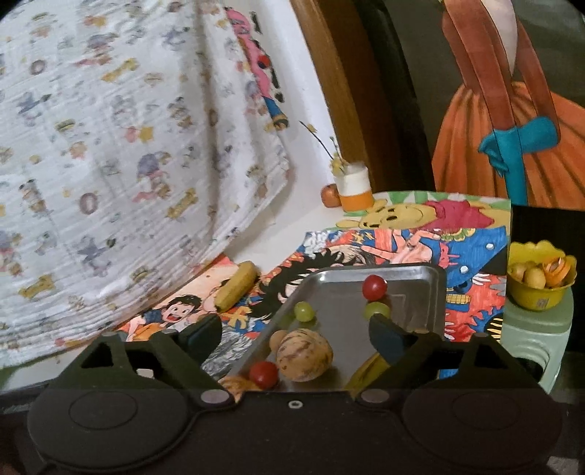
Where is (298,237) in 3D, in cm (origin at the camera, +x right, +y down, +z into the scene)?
(0.7, -3.1, 59.0)

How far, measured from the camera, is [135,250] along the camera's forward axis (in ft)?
1.315

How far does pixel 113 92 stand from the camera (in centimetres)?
32.9

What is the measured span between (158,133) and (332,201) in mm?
445

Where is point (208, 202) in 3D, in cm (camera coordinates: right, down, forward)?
(-16.2, -9.3, 49.1)

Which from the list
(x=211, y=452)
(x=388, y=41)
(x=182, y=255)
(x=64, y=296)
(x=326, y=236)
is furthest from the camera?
(x=388, y=41)

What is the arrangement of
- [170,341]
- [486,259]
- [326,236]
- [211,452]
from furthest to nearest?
[326,236], [486,259], [170,341], [211,452]

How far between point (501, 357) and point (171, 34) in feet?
2.047

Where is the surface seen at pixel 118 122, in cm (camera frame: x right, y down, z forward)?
(-29.4, -21.5, 34.7)

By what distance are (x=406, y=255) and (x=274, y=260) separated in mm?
250

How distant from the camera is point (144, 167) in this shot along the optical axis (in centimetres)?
39.3

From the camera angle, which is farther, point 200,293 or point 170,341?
point 200,293

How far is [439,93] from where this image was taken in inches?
23.10

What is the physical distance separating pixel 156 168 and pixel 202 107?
151 millimetres

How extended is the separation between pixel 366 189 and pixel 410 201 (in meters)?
0.103

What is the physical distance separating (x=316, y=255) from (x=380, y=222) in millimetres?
160

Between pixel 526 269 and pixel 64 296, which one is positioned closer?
pixel 64 296

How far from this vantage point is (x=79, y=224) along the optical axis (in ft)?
1.086

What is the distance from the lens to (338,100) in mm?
600

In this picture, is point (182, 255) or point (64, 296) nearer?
point (64, 296)

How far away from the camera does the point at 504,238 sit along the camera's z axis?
28.3 centimetres

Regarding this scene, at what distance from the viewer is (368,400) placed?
55mm

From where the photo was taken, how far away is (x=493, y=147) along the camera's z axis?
557 millimetres
